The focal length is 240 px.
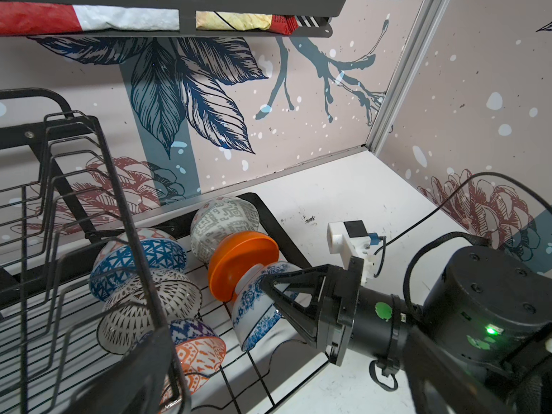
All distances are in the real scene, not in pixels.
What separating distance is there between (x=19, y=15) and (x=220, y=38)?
278mm

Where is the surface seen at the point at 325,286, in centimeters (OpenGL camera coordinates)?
(4.8, -7.2, -23.4)

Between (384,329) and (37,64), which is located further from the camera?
(37,64)

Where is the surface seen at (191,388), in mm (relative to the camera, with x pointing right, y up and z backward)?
(-99, -199, -291)

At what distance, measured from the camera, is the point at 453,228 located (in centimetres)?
56.6

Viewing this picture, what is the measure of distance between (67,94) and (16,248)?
0.903ft

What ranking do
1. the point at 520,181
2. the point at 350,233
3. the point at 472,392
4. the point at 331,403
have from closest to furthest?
the point at 472,392 → the point at 350,233 → the point at 331,403 → the point at 520,181

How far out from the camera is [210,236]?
437 mm

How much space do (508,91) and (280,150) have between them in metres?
0.500

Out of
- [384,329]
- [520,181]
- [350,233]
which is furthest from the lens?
[520,181]

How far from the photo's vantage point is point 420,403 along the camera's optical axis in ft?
0.273

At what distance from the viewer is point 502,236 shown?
0.570 meters

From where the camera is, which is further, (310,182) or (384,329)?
(310,182)

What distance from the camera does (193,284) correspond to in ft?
1.024

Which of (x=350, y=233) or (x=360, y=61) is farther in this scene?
(x=360, y=61)

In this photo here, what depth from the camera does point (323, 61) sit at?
52.5 cm

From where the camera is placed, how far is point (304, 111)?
586mm

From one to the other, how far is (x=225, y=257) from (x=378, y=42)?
1.908 feet

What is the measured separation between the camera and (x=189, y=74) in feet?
1.346

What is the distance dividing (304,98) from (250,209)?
30.4 cm

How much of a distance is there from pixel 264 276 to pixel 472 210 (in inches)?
24.55

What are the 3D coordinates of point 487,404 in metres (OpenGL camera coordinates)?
(0.053, -0.046, -0.059)

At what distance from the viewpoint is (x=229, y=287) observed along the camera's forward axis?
0.366m
